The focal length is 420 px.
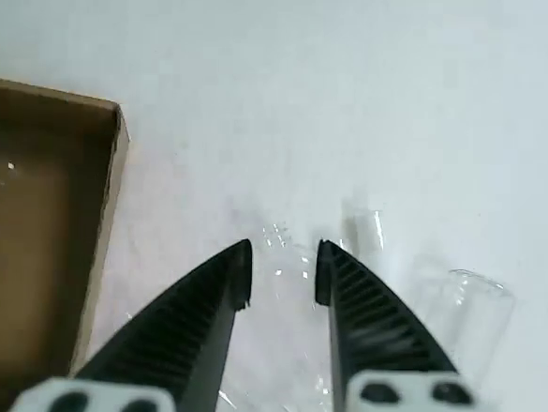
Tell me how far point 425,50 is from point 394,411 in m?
0.31

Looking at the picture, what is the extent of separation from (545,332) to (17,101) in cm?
35.5

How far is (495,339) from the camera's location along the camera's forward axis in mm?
274

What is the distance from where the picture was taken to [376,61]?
0.32 metres

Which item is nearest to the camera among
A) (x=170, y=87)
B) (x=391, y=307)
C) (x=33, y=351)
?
(x=391, y=307)

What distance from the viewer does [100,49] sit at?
0.28 metres

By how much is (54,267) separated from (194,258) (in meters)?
0.07

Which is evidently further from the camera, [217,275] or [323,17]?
[323,17]

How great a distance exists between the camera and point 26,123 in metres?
0.25

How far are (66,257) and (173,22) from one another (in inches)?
6.71

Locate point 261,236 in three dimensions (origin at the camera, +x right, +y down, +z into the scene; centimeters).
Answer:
(-0.8, 1.9, 26.3)

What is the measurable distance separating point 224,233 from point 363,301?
0.525ft

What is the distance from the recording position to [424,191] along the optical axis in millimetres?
292

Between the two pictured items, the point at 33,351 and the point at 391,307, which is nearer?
the point at 391,307

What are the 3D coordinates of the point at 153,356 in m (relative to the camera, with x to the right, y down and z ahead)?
(-0.026, 0.032, 0.091)

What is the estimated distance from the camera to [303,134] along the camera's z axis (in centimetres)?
28.8

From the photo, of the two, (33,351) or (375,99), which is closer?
(33,351)

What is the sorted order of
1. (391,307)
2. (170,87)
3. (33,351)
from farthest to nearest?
(170,87) > (33,351) > (391,307)

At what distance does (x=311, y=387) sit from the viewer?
0.807ft

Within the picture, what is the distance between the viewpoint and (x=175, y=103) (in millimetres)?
277

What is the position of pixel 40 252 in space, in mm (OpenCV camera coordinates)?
(-128, 26, 238)

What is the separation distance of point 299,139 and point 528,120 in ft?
0.62

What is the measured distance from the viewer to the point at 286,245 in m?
0.26
